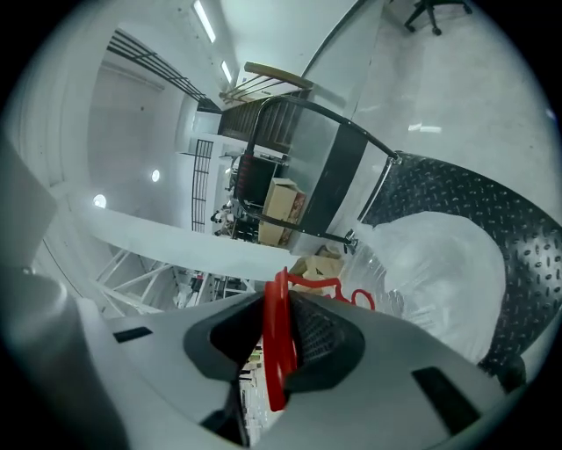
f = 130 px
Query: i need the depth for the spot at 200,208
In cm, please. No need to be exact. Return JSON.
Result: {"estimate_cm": 664}
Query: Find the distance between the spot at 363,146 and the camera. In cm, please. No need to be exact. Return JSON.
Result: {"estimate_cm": 43}
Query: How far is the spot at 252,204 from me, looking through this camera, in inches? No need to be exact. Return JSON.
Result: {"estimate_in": 94}
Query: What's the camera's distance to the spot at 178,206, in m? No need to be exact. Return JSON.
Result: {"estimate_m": 6.22}
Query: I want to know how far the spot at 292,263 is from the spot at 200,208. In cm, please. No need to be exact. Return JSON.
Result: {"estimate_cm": 714}
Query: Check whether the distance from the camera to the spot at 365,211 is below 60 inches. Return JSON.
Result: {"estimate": true}
